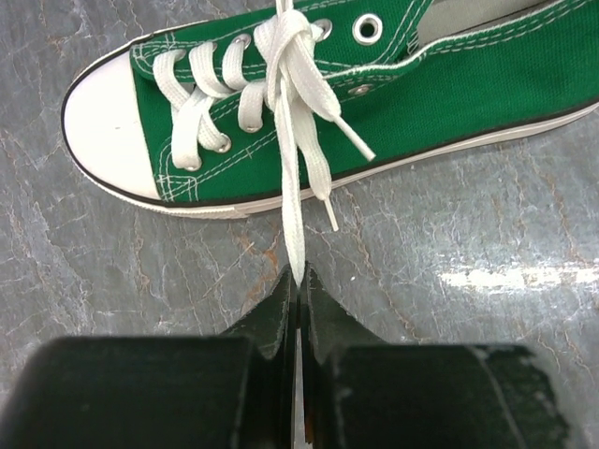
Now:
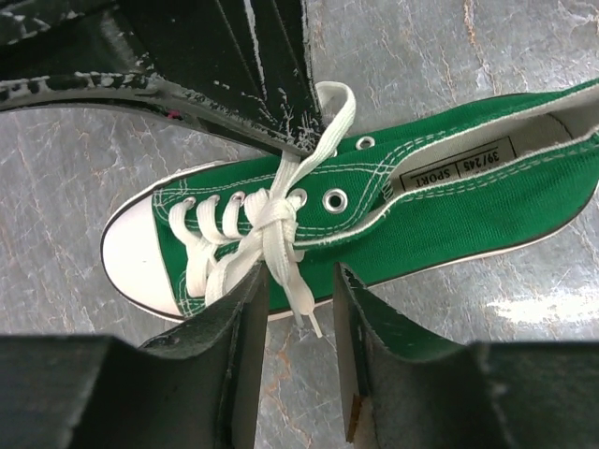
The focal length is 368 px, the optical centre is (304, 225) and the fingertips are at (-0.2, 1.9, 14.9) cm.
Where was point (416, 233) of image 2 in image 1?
[445, 97]
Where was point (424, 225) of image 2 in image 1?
[456, 87]
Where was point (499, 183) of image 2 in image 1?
[556, 25]
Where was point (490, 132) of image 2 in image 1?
out of view
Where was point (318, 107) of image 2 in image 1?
out of view
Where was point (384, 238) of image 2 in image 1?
[407, 103]
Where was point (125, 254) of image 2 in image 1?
[94, 121]
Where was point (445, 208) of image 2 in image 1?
[483, 63]
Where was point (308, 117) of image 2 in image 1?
out of view
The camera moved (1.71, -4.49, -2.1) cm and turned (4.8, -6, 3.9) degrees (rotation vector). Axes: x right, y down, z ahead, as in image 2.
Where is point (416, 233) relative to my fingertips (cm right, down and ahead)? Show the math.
Same point in image 1: (445, 97)
Lens distortion: small
With the camera's turn undone = (445, 97) rotated by (-4.8, 6, -3.9) degrees = (478, 115)
Parallax in y = 115 − 233 = -118 px
Pixels from centre = 115 − 225 = -110 px
Depth = (focal length × move down − pixels from centre × move ahead) ÷ parallax = (368 × (-4.49) − (-110) × (-2.1)) ÷ (-118) = (-1652.32 − 231) ÷ (-118) = -1883.32 ÷ (-118) = 16.0 cm
Right of the camera = (x − centre x) × depth ÷ focal length = (416 − 304) × 16.0 ÷ 368 = 4.9 cm
Down from the camera = (y − centre y) × depth ÷ focal length = (233 − 225) × 16.0 ÷ 368 = 0.3 cm
Offset = (right, down, depth) − fingertips = (4.9, 0.3, 16.0) − (-0.2, 1.9, 14.9) = (5.1, -1.6, 1.1) cm
Is that point where the fingertips would close? no
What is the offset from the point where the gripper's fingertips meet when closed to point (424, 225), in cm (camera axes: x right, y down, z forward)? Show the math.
Same point in image 1: (456, 87)
Lens distortion: small
With the camera's turn undone = (456, 87) rotated by (-4.8, 6, -3.9) degrees = (489, 104)
Parallax in y = 104 − 225 = -121 px
Pixels from centre = 104 − 225 = -121 px
Depth = (focal length × move down − pixels from centre × move ahead) ÷ parallax = (368 × (-4.49) − (-121) × (-2.1)) ÷ (-121) = (-1652.32 − 254.1) ÷ (-121) = -1906.42 ÷ (-121) = 15.8 cm
Right of the camera = (x − centre x) × depth ÷ focal length = (424 − 304) × 15.8 ÷ 368 = 5.2 cm
Down from the camera = (y − centre y) × depth ÷ focal length = (225 − 225) × 15.8 ÷ 368 = 0.0 cm
Offset = (right, down, depth) − fingertips = (5.2, 0.0, 15.8) − (-0.2, 1.9, 14.9) = (5.4, -1.9, 0.9) cm
Is that point where the fingertips would close? no
